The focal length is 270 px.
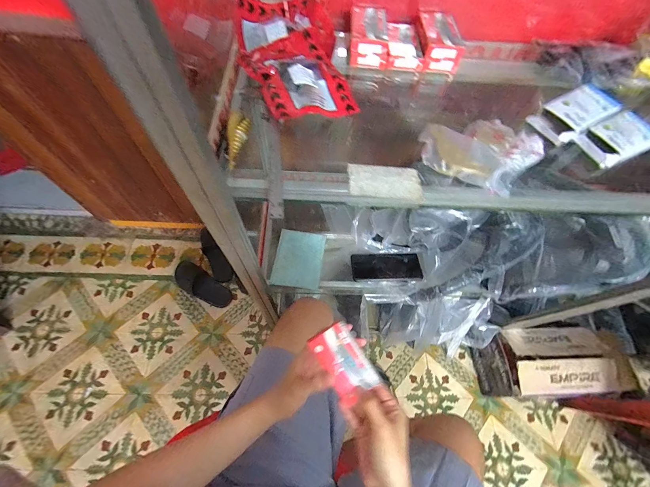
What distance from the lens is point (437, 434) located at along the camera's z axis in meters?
0.561

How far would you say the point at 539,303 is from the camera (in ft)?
3.001

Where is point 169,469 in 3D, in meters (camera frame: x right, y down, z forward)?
(-0.179, 0.262, 0.317)

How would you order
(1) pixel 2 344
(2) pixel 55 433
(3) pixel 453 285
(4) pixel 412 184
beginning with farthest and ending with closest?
(1) pixel 2 344, (2) pixel 55 433, (3) pixel 453 285, (4) pixel 412 184

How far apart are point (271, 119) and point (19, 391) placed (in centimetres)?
122.8

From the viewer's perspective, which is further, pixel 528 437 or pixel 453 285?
pixel 528 437

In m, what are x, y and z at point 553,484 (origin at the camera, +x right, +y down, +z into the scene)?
(0.703, 0.743, 0.843)

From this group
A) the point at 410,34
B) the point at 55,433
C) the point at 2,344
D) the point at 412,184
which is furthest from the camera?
the point at 2,344

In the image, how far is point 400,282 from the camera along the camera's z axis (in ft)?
2.161

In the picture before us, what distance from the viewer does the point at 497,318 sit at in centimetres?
103.6

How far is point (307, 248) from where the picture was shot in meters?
0.686

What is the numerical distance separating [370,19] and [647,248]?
79.1cm

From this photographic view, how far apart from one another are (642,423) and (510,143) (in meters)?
0.964

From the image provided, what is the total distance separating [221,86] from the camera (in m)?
0.364

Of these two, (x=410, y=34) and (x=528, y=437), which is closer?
(x=410, y=34)

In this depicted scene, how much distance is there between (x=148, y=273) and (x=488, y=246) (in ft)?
3.861

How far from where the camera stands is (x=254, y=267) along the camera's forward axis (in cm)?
44.0

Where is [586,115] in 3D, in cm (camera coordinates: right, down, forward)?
(36.5, -17.9, 38.3)

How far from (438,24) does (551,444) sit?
1.243m

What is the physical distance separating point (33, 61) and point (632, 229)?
1.338m

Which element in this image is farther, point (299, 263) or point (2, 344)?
point (2, 344)

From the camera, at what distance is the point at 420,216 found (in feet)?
2.237

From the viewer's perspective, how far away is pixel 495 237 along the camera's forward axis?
63.5 centimetres
